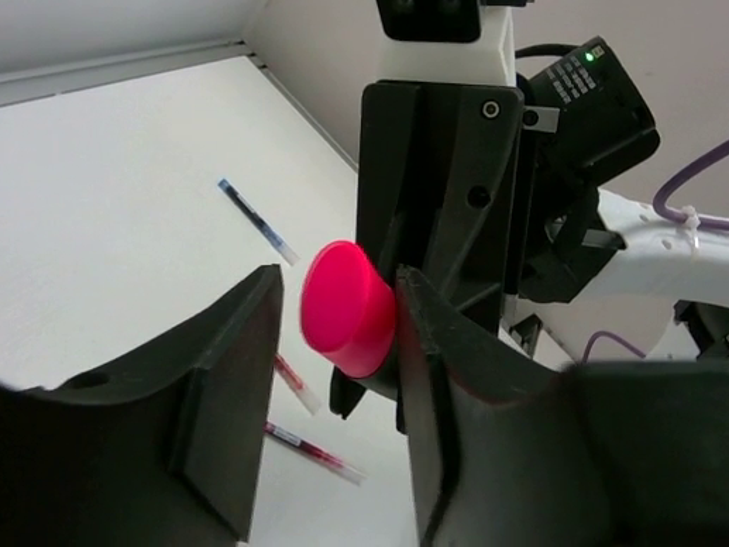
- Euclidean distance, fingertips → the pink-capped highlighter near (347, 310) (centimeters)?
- 1.9 centimeters.
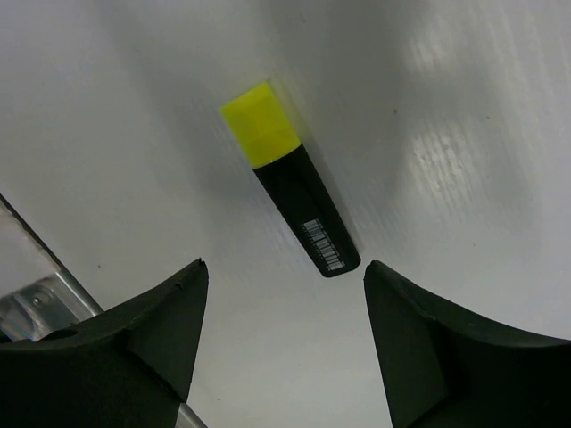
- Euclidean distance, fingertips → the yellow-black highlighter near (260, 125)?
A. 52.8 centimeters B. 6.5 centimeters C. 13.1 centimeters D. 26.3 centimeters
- B
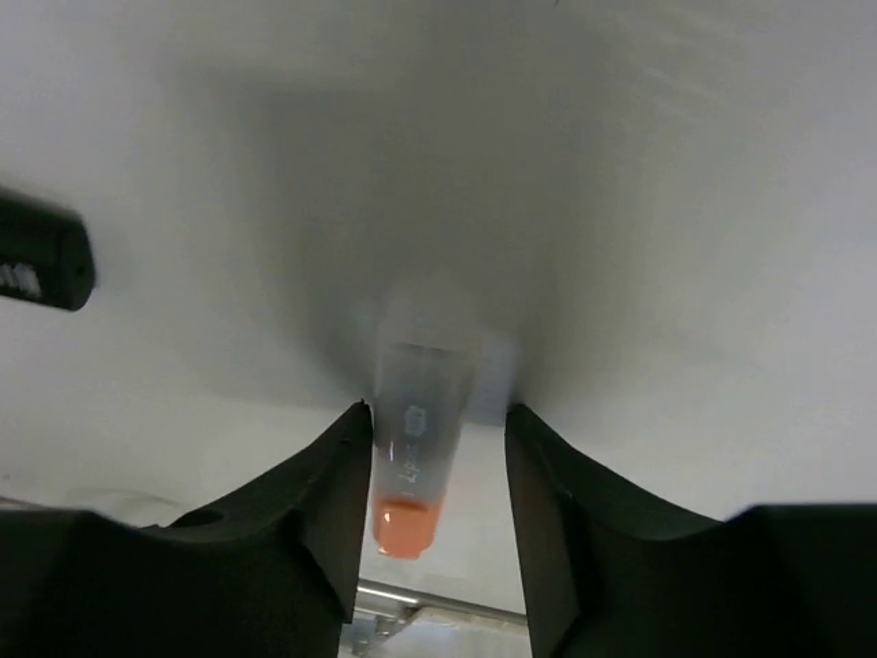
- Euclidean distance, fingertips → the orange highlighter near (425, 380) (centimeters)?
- 1.9 centimeters.
